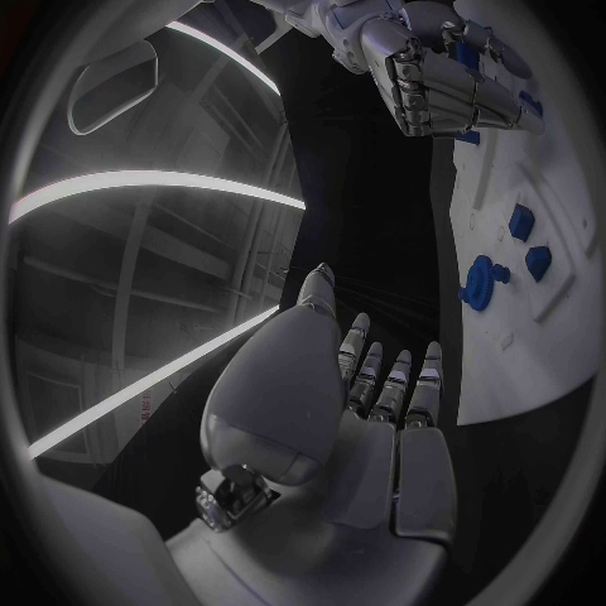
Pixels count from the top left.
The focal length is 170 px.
<question>How far does point (419, 164) lie from the point of view of this shot, in m? Round it.</question>
<answer>Seen from the camera, point (419, 164) lies at a depth of 0.79 m.</answer>
<question>Point (434, 317) nearer to the lens than point (350, 291)?</question>
<answer>yes</answer>
<question>What's the camera depth reading for point (221, 150), in m? Round it.</question>
<answer>The camera's distance to point (221, 150) comes out to 1.91 m.</answer>
<question>Guess how far point (381, 249) is from the lens. [m] Round it.</question>
<answer>From the lens, point (381, 249) is about 1.19 m away.</answer>
<question>distance from camera to point (345, 308), in m? Round it.</question>
<answer>Measured from the camera, point (345, 308) is 1.26 m away.</answer>
